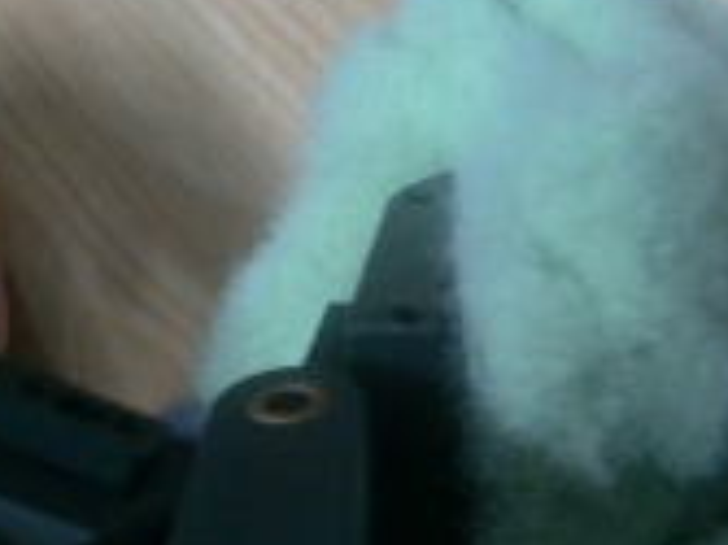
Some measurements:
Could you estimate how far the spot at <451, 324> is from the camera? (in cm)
Maybe 7.5 centimeters.
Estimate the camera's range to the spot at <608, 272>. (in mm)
73 millimeters.
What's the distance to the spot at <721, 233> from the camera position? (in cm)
Close to 7.5 centimeters.
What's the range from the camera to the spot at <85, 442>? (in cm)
The spot at <85, 442> sits about 8.9 centimeters away.
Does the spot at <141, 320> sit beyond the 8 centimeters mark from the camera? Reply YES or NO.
YES
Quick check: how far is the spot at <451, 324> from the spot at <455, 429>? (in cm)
Straight line: 0.8 centimeters.
